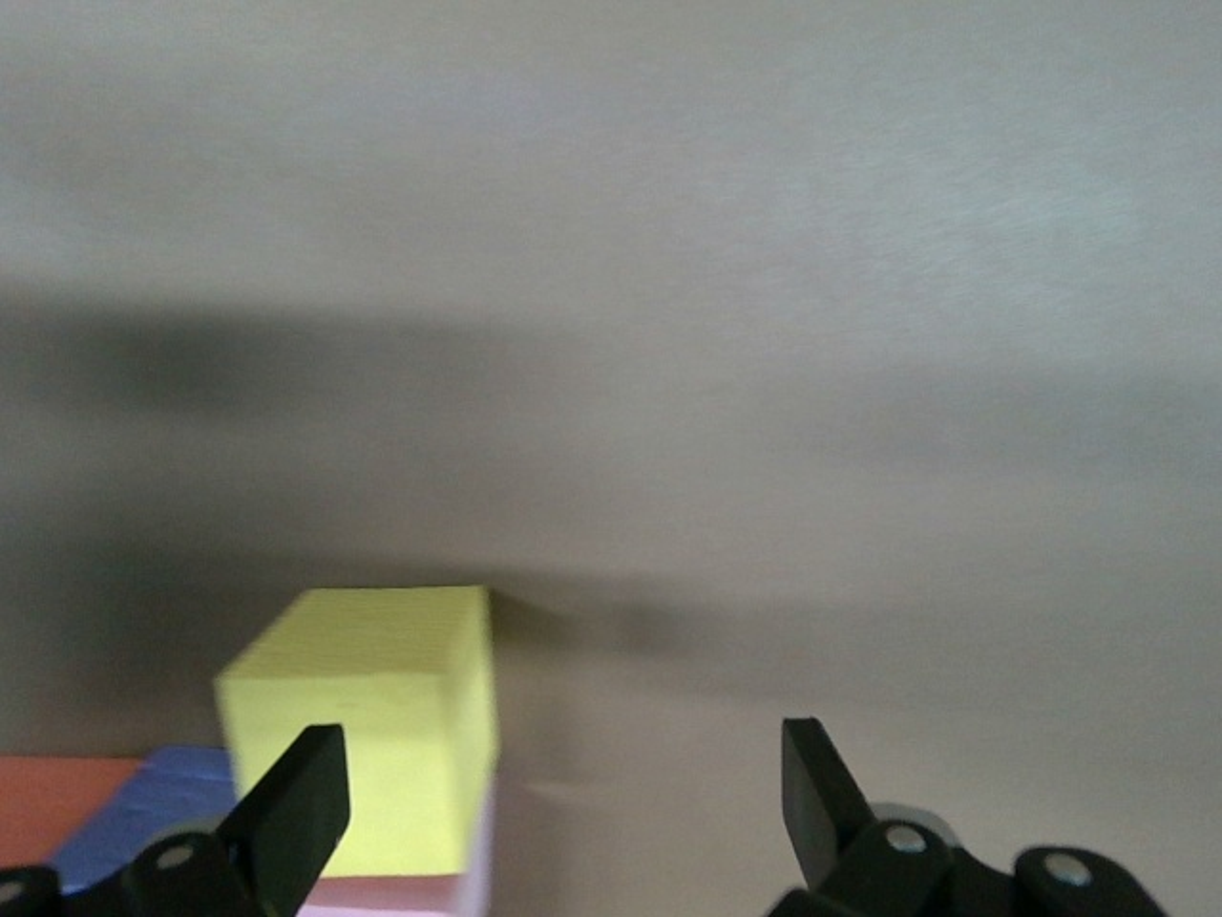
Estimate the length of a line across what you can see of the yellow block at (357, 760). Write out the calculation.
Actual size ≈ 8.4 cm
Edge pixels: (354, 588), (360, 873)
Size in the image = √((360 − 354)² + (873 − 588)²) = 285 px
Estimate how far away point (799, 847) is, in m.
0.135
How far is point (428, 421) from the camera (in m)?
0.235
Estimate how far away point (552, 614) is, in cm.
25.1
